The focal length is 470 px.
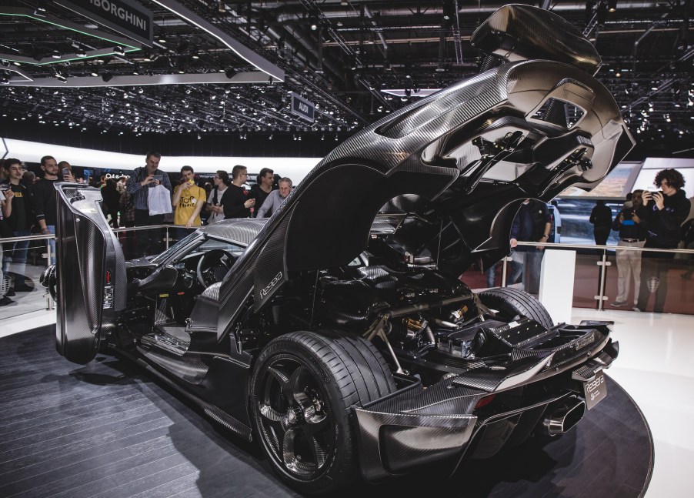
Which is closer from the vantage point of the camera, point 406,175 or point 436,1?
point 406,175

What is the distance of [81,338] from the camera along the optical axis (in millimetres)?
3773

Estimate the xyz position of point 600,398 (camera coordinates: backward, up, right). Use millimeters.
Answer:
(-2607, -828, 1407)

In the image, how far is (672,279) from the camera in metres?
6.50

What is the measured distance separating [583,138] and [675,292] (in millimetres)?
5761

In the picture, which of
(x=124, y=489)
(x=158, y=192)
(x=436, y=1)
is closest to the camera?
(x=124, y=489)

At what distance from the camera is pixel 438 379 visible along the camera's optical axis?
2619 mm

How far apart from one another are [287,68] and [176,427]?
1137 centimetres

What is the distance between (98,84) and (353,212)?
14.0 meters

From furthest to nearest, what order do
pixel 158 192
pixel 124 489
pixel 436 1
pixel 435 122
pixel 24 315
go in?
1. pixel 436 1
2. pixel 158 192
3. pixel 24 315
4. pixel 124 489
5. pixel 435 122

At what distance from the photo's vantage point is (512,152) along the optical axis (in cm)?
218

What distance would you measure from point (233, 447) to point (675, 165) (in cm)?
1962

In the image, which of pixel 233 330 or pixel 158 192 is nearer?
pixel 233 330

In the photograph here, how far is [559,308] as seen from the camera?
5957 mm

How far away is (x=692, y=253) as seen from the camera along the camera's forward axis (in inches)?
247

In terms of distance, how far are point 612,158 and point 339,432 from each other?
193 cm

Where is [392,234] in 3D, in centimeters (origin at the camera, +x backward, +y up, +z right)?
(-349, 11, 33)

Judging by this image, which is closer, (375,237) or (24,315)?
(375,237)

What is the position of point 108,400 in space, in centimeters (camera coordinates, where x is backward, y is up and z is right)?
(-358, -116, -181)

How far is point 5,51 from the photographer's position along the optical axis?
12914 mm

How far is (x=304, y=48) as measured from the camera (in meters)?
12.9

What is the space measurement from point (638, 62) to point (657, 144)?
749 centimetres

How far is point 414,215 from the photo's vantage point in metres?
3.20
